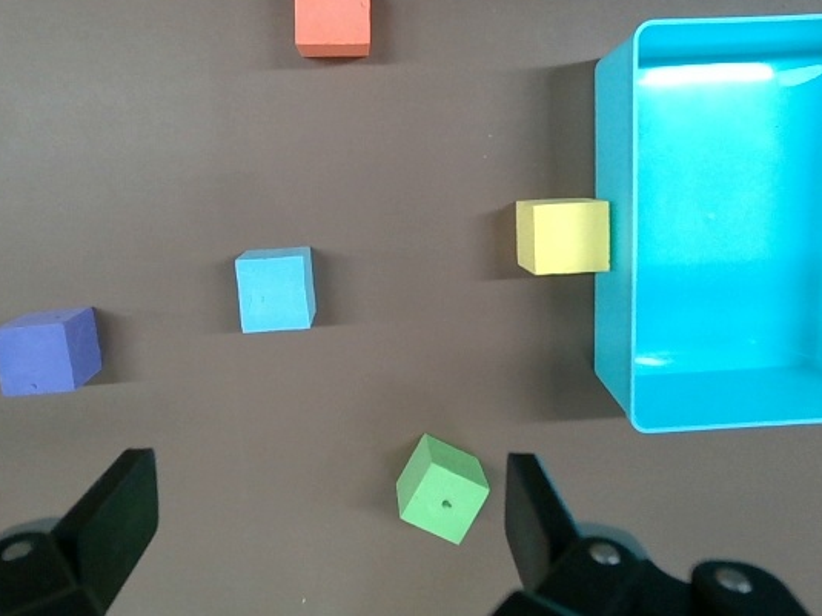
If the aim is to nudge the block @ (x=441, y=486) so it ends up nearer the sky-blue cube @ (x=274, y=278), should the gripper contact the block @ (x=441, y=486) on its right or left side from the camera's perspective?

right

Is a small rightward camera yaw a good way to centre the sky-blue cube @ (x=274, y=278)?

no

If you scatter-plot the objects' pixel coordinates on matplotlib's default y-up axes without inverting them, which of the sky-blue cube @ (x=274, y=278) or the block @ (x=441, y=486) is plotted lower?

the sky-blue cube

